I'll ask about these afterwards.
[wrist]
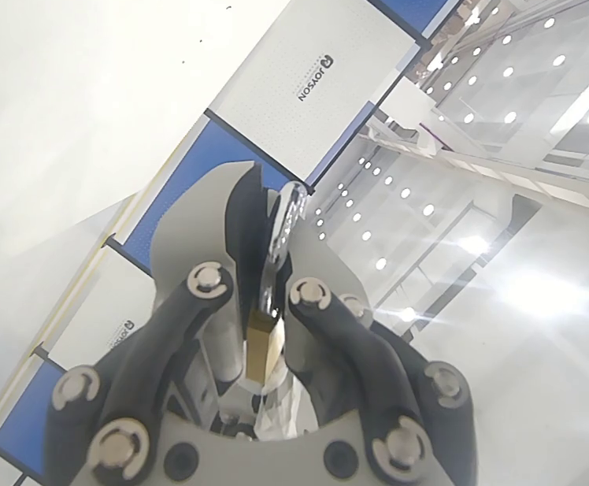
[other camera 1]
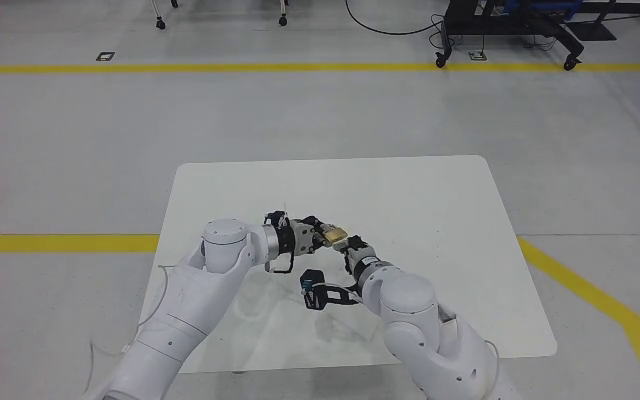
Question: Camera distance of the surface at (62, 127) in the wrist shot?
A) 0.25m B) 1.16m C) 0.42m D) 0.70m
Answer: A) 0.25m

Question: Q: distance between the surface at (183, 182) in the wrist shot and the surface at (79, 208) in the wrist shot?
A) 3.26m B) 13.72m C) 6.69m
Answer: A) 3.26m

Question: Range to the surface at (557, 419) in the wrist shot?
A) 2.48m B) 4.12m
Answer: B) 4.12m

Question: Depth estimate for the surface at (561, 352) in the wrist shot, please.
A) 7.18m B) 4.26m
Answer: B) 4.26m

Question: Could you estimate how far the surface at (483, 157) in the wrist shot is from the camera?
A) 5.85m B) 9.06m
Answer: A) 5.85m

